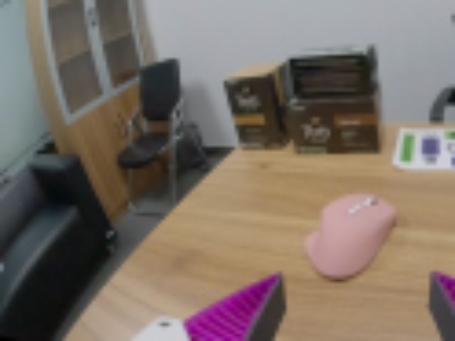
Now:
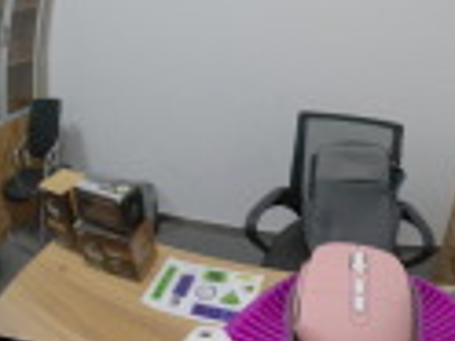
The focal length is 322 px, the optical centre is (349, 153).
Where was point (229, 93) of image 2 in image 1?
[367, 14]
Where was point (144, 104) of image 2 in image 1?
[276, 42]
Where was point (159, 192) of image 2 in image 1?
hidden
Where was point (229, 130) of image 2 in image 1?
hidden
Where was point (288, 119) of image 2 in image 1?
[431, 31]
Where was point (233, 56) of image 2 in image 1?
out of view
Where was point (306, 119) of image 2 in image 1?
out of view
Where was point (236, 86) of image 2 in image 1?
[374, 6]
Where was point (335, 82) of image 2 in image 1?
out of view
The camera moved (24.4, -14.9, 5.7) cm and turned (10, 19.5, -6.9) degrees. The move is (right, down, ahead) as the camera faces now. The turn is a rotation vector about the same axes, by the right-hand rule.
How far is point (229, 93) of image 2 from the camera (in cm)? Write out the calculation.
Match in image 1: (367, 14)
Lens distortion: too large to triangulate
Depth: about 159.7 cm
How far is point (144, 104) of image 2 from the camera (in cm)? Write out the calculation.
Match in image 1: (276, 42)
Lens distortion: too large to triangulate
Depth: about 160.0 cm
